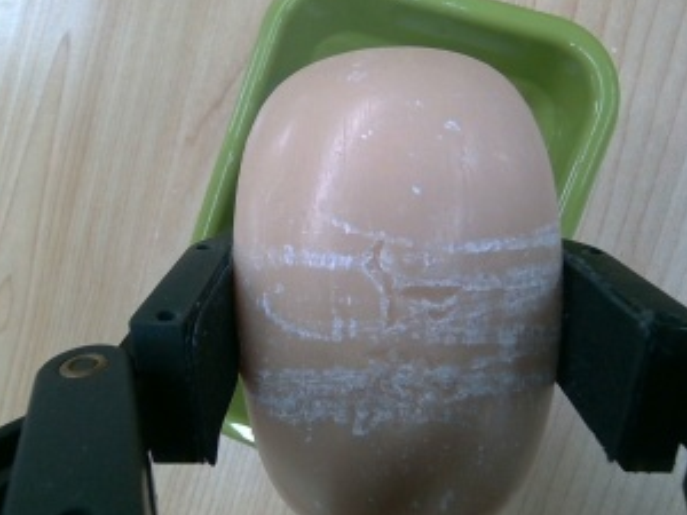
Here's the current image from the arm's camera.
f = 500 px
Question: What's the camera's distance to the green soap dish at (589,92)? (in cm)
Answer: 11.7 cm

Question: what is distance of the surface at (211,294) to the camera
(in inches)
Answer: 2.9 in

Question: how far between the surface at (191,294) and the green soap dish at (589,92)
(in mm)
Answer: 103 mm

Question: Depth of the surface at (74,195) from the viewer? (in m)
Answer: 0.176 m

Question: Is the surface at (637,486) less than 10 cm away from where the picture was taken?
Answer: nope

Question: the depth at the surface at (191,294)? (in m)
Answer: 0.070 m

